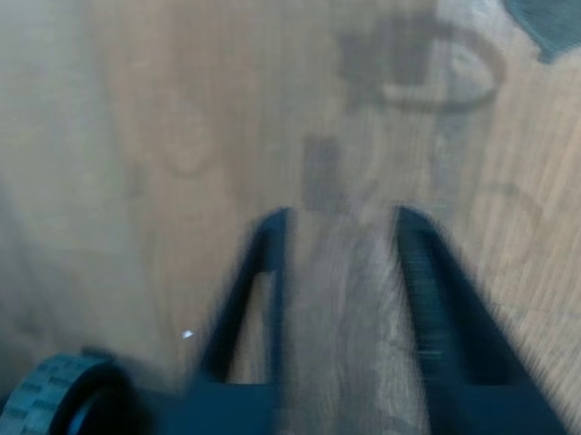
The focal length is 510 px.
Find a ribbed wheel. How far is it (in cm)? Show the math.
Position in the image: (68, 377)
Edge pixels: (21, 383), (67, 429)
Size in the image = √((67 - 21)² + (429 - 383)²) = 65 px
Physical size ≈ 6.1 cm
Depth = focal length · physical size / size in the image = 510 · 6.1 / 65 = 47.9 cm
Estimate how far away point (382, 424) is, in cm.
48.6
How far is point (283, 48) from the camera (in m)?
0.324
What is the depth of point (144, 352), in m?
0.519
